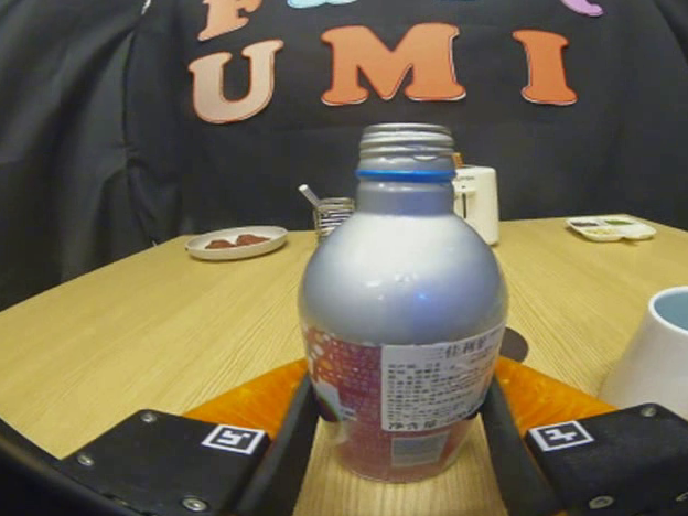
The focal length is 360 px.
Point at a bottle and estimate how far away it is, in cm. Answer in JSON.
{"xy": [401, 305], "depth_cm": 8.7}
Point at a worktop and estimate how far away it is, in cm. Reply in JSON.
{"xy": [113, 339], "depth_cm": 28.0}
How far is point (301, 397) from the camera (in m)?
0.10
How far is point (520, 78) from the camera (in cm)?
73.2
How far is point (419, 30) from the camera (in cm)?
72.3
